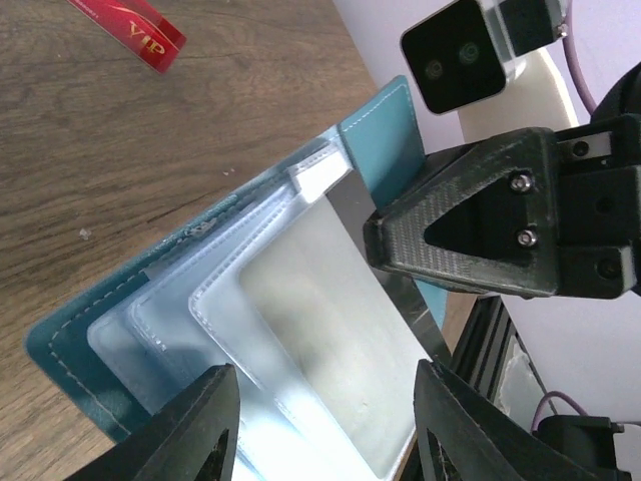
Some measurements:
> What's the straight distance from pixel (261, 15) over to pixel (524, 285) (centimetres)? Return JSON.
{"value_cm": 40.4}
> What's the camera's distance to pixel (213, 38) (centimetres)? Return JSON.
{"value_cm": 35.3}
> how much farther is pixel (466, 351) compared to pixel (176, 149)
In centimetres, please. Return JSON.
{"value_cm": 23.7}
